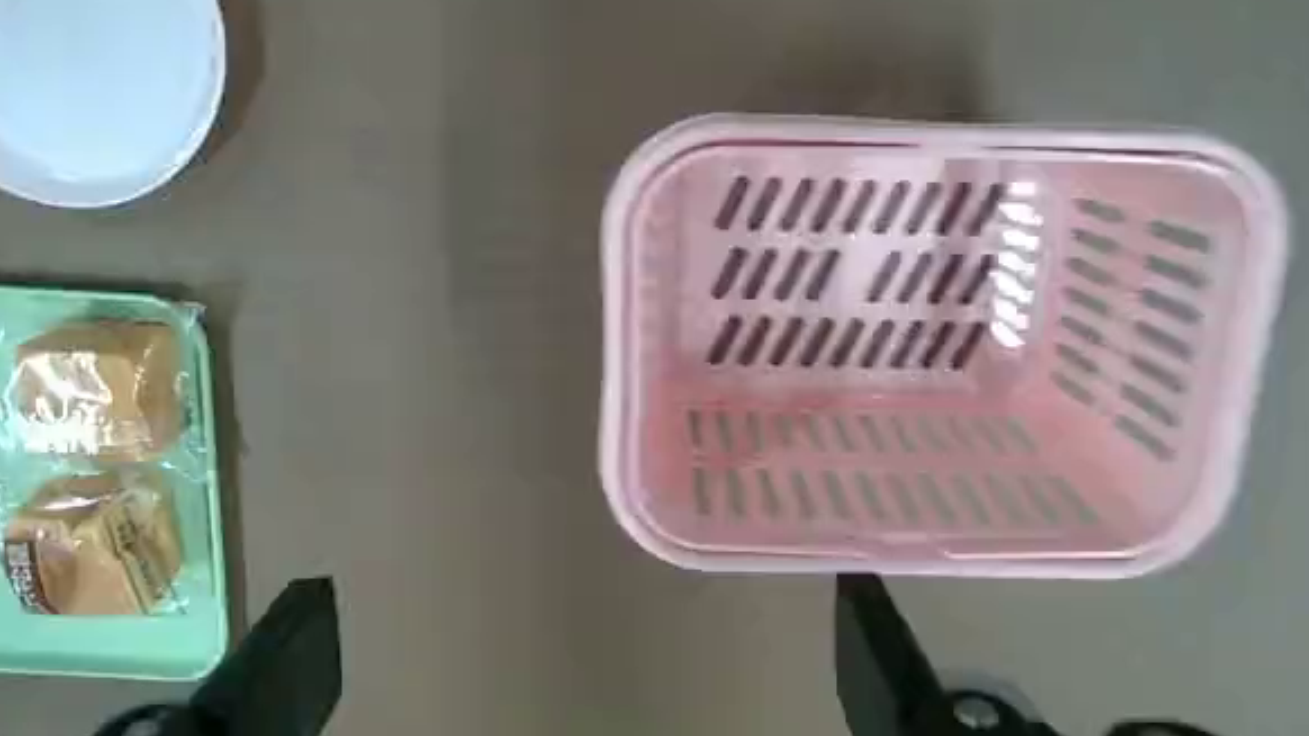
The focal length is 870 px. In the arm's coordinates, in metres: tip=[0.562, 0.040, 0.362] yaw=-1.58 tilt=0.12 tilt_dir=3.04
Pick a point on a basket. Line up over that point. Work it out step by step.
Basket: pixel (943, 343)
Going straight down, the gripper lands at: (627, 294)
Offset right in the picture: about 0.183 m
Offset up in the picture: about -0.071 m
Picture right, in the arm's axes = (cos(yaw), sin(yaw)) = (cos(-1.58), sin(-1.58)) = (-0.009, -1.000)
Picture up, in the arm's axes = (-sin(yaw), cos(yaw)) = (1.000, -0.009)
Move = offset right * picture right + offset up * picture up = 0.183 * (-0.009, -1.000) + (-0.071) * (1.000, -0.009) = (-0.073, -0.182) m
Target = tip + move = (0.562, 0.040) + (-0.073, -0.182) = (0.489, -0.142) m
Length of the move = sqrt((-0.073)^2 + (-0.182)^2) = 0.196 m
Lined up to begin with (within 0.02 m)? 0.196 >= 0.02, so no
